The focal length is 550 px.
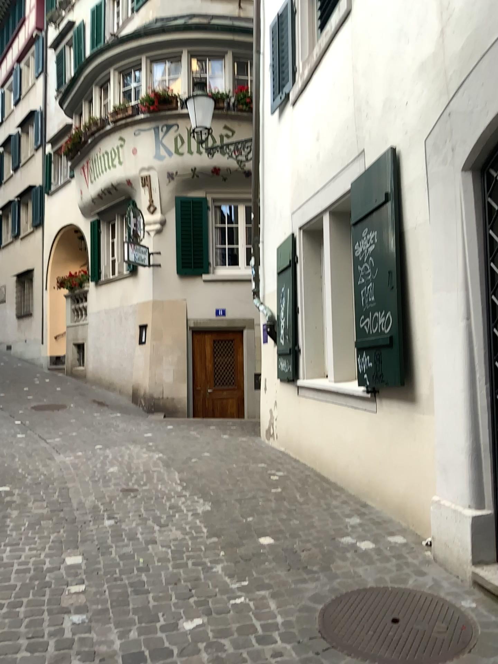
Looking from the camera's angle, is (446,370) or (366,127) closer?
(446,370)

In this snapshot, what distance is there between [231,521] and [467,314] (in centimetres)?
223

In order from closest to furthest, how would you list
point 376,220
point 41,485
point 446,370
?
point 446,370
point 376,220
point 41,485

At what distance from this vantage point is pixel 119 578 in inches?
123

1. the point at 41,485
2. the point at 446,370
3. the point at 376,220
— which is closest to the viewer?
the point at 446,370

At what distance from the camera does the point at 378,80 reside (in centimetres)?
407

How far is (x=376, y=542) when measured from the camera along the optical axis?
3.58 metres

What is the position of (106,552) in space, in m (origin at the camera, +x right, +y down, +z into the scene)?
(-0.89, 1.43, 3.48)

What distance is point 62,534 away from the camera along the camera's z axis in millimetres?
3781

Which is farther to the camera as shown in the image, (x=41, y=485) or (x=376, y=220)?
(x=41, y=485)

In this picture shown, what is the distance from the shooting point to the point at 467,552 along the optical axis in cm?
294

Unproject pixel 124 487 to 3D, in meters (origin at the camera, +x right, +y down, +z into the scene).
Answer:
(-1.08, 1.43, 4.86)

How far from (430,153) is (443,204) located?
1.24 feet

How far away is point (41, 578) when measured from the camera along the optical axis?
3084mm

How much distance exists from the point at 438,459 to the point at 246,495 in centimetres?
192

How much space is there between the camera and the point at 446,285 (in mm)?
3182

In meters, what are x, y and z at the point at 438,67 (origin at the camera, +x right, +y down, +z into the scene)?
(1.12, -1.51, 3.26)

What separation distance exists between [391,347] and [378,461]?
37.9 inches

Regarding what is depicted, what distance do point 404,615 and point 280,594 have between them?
2.11 ft

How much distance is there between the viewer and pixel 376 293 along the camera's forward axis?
4129 mm

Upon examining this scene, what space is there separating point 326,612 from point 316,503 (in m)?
1.69

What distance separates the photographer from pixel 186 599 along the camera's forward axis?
2875mm
